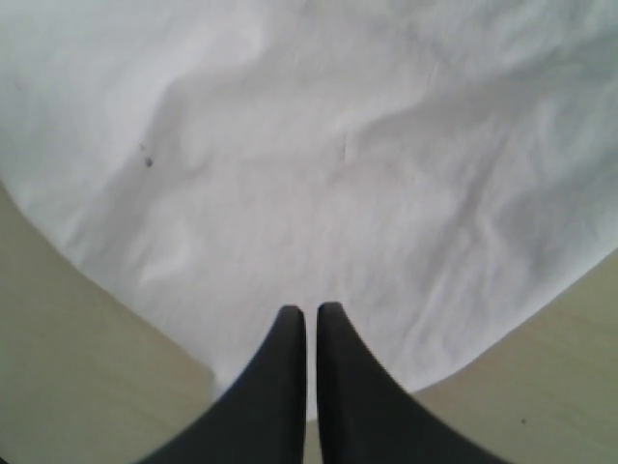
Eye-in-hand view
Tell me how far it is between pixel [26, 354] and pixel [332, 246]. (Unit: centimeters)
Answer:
They're about 22.4 centimeters apart.
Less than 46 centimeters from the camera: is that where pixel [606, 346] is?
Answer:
Yes
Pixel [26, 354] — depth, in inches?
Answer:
Depth: 11.9 inches.
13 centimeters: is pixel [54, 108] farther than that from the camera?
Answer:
Yes
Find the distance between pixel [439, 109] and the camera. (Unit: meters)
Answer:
Looks like 0.204 meters.
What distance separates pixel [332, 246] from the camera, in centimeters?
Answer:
20.8 centimeters from the camera.
